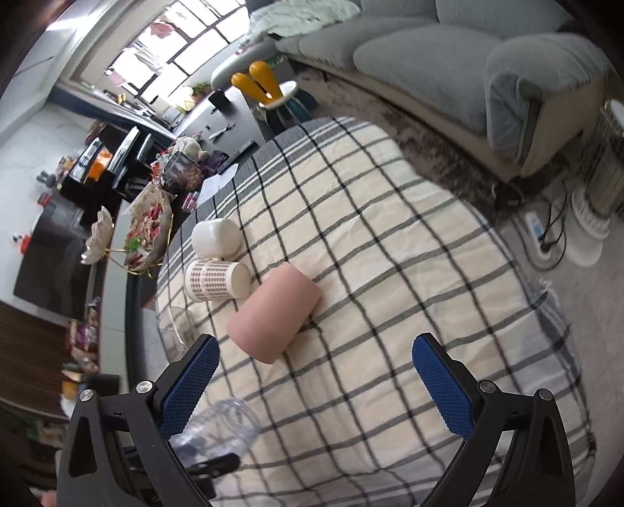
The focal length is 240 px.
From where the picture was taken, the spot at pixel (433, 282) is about 23.4 cm away.
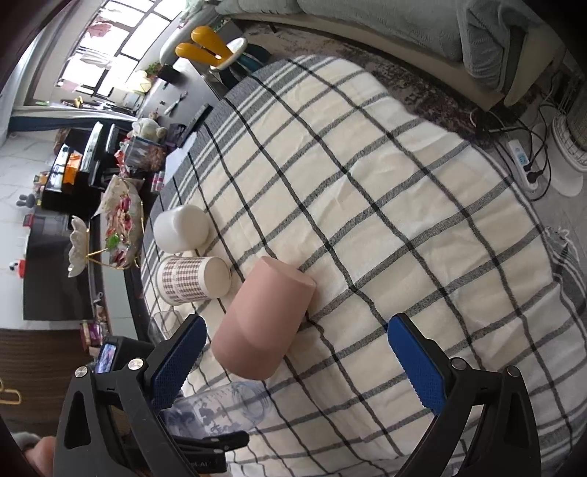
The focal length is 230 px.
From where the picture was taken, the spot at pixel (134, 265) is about 69.2 cm away.
